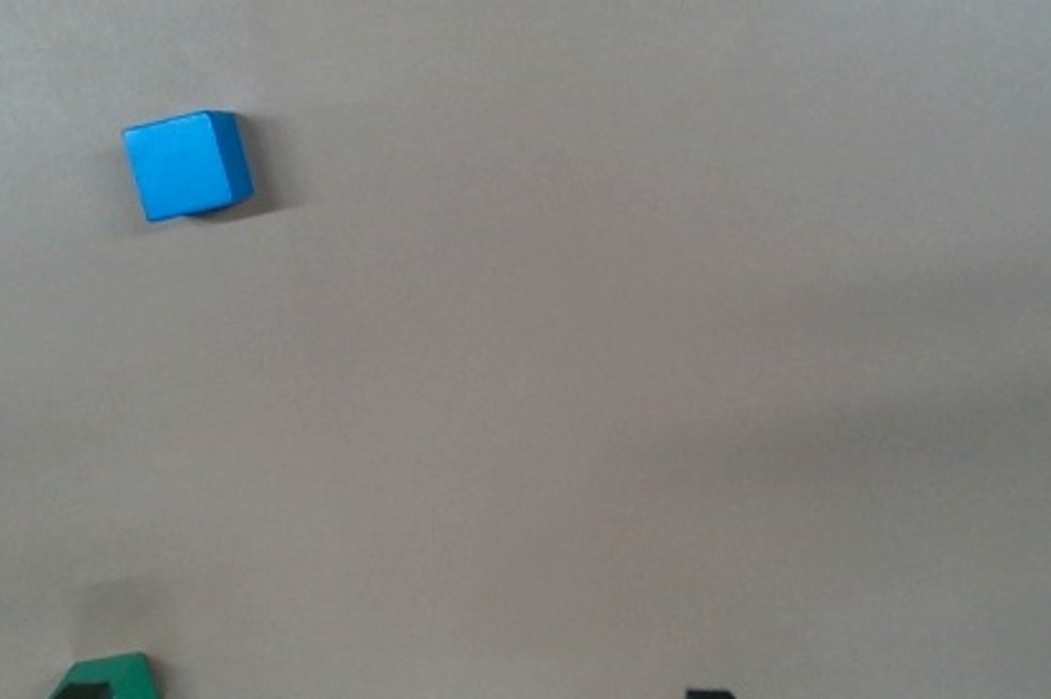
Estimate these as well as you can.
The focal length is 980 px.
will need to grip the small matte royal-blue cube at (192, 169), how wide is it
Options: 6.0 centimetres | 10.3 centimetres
6.0 centimetres
